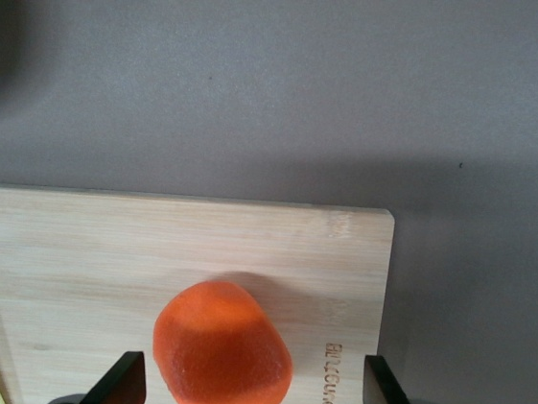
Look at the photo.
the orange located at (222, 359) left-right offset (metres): left: 0.015
